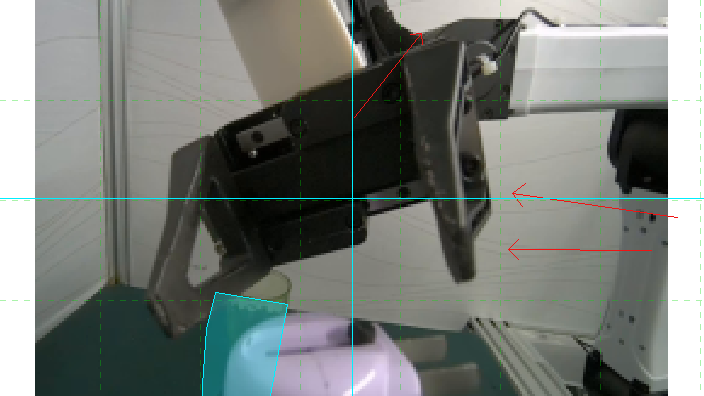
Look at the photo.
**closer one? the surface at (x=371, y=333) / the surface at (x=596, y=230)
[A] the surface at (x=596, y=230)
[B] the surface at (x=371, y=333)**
B

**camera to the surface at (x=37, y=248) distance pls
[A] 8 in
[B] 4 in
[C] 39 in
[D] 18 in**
D

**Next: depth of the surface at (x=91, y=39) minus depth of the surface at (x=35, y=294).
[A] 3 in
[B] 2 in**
A

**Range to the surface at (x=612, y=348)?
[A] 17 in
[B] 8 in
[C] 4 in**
A

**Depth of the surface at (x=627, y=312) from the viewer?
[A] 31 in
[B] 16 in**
B

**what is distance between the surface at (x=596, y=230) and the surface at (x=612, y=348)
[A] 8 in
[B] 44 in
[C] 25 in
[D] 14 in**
D

